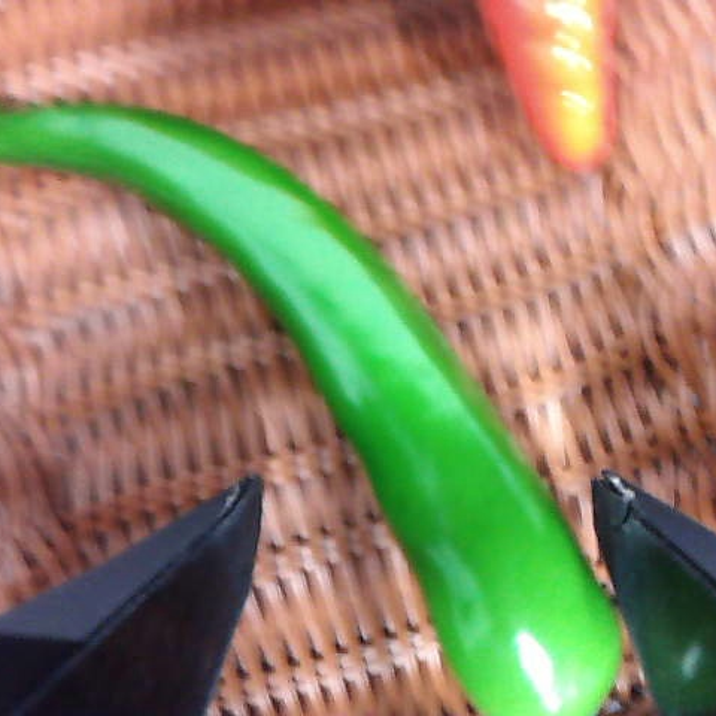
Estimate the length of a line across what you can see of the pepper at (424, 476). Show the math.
Physical span ≈ 13.4 cm
Opposite edges: (85, 104), (613, 683)
Span in the image = √((613 - 85)² + (683 - 104)²) = 784 px
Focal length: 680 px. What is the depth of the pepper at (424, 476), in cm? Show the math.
Distance from the camera = focal length × physical span / span in the image = 680 × 13.4 / 784 = 11.6 cm
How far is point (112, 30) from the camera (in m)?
0.142
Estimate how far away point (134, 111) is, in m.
0.129
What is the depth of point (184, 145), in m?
0.123
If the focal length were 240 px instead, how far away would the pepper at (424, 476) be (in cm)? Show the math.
Distance from the camera = focal length × physical span / span in the image = 240 × 13.4 / 784 = 4.1 cm
